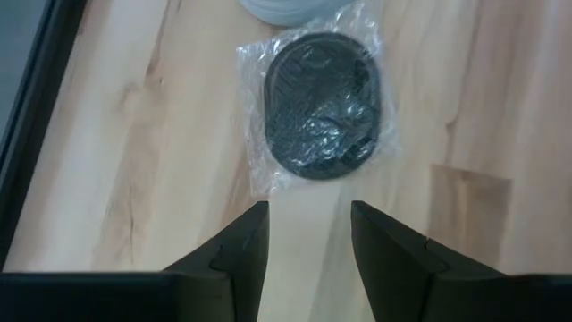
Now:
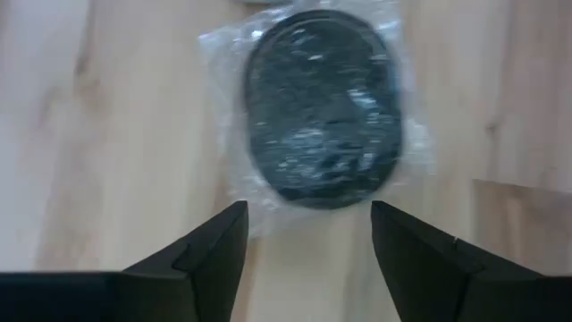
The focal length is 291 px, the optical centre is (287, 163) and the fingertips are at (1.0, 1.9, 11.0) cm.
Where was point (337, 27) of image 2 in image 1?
[336, 45]
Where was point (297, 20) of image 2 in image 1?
[307, 39]
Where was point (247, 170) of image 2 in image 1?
[262, 148]
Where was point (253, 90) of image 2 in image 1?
[271, 90]
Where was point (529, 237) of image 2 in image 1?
[472, 211]
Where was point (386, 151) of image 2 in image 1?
[365, 138]
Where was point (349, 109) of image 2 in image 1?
[339, 105]
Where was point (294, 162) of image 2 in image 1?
[297, 143]
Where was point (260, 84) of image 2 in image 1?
[277, 85]
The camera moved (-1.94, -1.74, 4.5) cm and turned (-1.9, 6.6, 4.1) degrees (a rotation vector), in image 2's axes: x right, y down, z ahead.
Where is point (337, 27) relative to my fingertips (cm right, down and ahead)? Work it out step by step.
In image 1: (336, 45)
Lens distortion: small
Without the rotation = (336, 45) rotated by (1.9, -6.6, -4.1) degrees = (294, 33)
Parallax in x = 294 − 337 = -43 px
Pixels from centre = 294 − 287 = 7 px
Depth = (focal length × move right − pixels from centre × move ahead) / parallax = (291 × (-1.94) − 7 × 4.5) / (-43) = (-564.54 − 31.5) / (-43) = -596.04 / (-43) = 13.9 cm
Right of the camera = (x − centre x) × depth / focal length = (337 − 287) × 13.9 / 291 = 2.4 cm
Down from the camera = (y − centre y) × depth / focal length = (27 − 163) × 13.9 / 291 = -6.5 cm
From the fingertips = (right, down, depth) − fingertips = (2.4, -6.5, 13.9) − (1.0, 1.9, 11.0) = (1.4, -8.4, 2.9) cm
Between the fingers? no
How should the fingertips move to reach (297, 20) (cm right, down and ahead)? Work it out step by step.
In image 1: (307, 39)
Lens distortion: small
Without the rotation = (307, 39) rotated by (1.9, -6.6, -4.1) degrees = (264, 27)
Parallax in x = 264 − 297 = -33 px
Pixels from centre = 264 − 287 = -23 px
Depth = (focal length × move right − pixels from centre × move ahead) / parallax = (291 × (-1.94) − (-23) × 4.5) / (-33) = (-564.54 − (-103.5)) / (-33) = -461.04 / (-33) = 14.0 cm
Right of the camera = (x − centre x) × depth / focal length = (297 − 287) × 14.0 / 291 = 0.5 cm
Down from the camera = (y − centre y) × depth / focal length = (20 − 163) × 14.0 / 291 = -6.9 cm
From the fingertips = (right, down, depth) − fingertips = (0.5, -6.9, 14.0) − (1.0, 1.9, 11.0) = (-0.5, -8.8, 3.0) cm
Between the fingers? no
